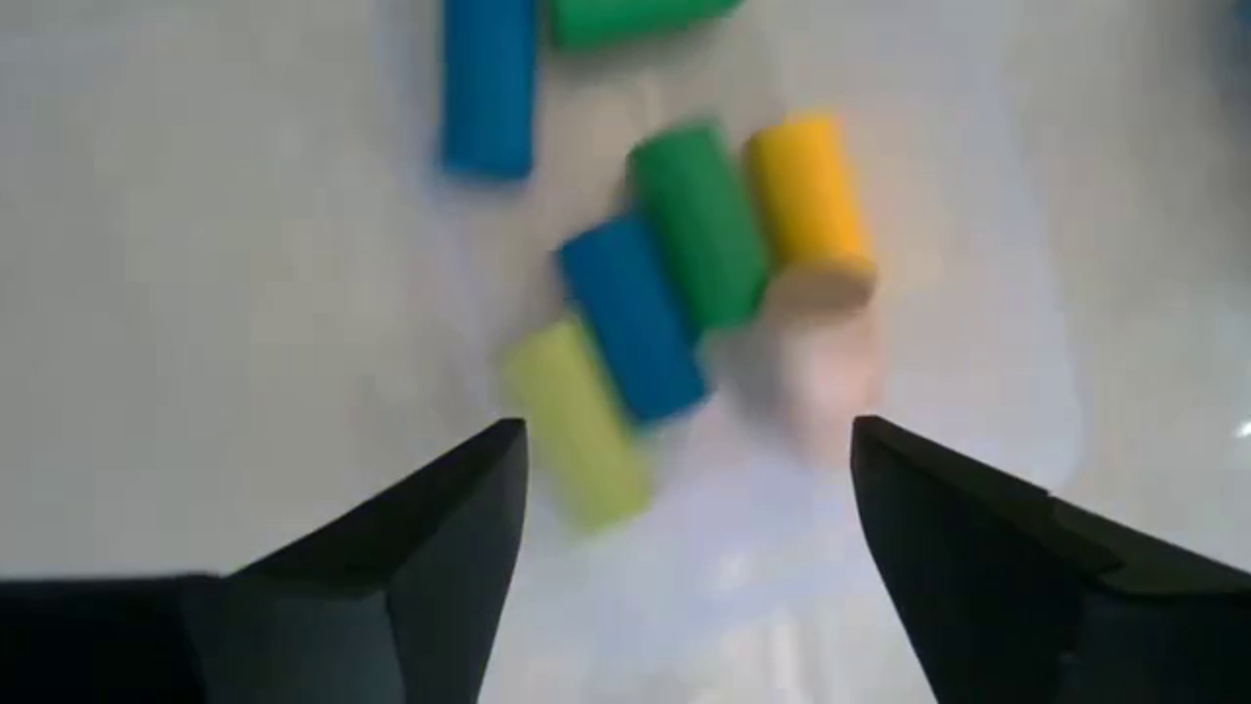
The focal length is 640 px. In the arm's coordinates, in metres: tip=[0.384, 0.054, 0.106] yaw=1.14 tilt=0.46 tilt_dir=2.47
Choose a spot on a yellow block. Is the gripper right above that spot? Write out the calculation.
Yellow block: at (558, 382)
Going straight down, the gripper lands at: (629, 436)
Error right in the image ≈ -0.021 m
Error up in the image ≈ 0.016 m
Image right, in the arm's axes = (cos(yaw), sin(yaw)) = (cos(1.14), sin(1.14)) = (0.418, 0.909)
Image up, in the arm's axes = (-sin(yaw), cos(yaw)) = (-0.909, 0.418)
Move = error right * image right + error up * image up = -0.021 * (0.418, 0.909) + 0.016 * (-0.909, 0.418) = (-0.023, -0.012) m
Goal = tip + move = (0.384, 0.054) + (-0.023, -0.012) = (0.361, 0.042) m
Distance to move = sqrt((-0.023)^2 + (-0.012)^2) = 0.026 m
Lined up (within 0.02 m)? 0.026 >= 0.02, so no
